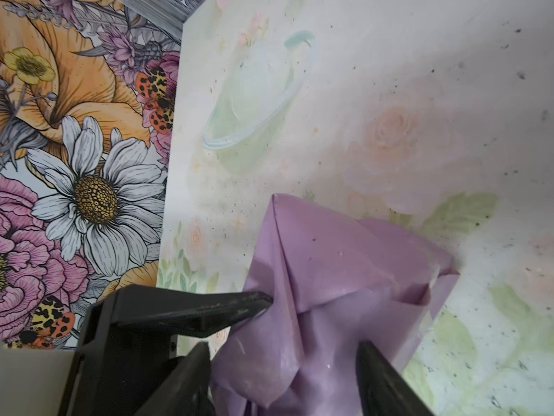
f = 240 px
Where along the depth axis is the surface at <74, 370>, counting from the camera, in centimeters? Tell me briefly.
In this image, the depth of the surface at <74, 370> is roughly 12.1 cm.
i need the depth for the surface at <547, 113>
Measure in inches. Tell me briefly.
The surface at <547, 113> has a depth from the camera of 6.0 in.
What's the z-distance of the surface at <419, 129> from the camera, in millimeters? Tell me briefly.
Relative to the camera, the surface at <419, 129> sits at a depth of 205 mm.
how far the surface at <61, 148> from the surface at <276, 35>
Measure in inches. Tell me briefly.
The 3D distance between the surface at <61, 148> and the surface at <276, 35> comes to 19.3 in.
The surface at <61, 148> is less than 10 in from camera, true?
No.
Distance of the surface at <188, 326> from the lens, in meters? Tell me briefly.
In this image, the depth of the surface at <188, 326> is roughly 0.144 m.
